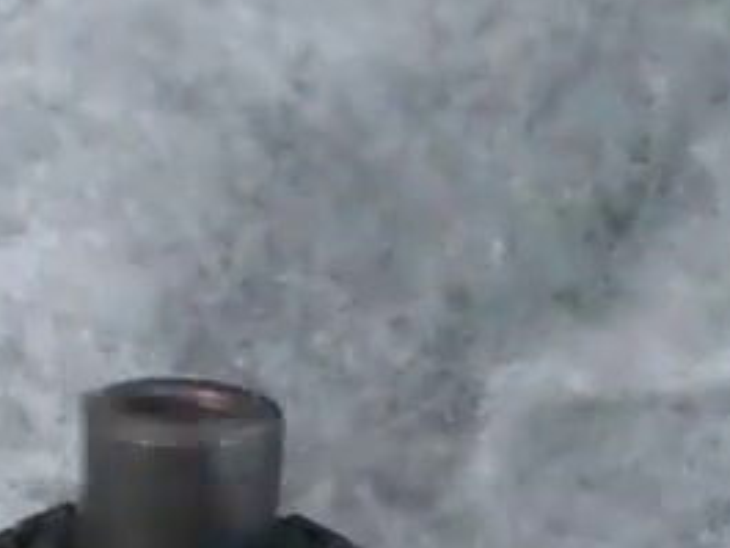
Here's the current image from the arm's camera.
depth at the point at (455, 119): 5 inches
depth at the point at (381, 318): 5 inches
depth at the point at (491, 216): 5 inches
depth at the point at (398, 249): 5 inches
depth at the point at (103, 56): 5 inches
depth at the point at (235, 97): 5 inches
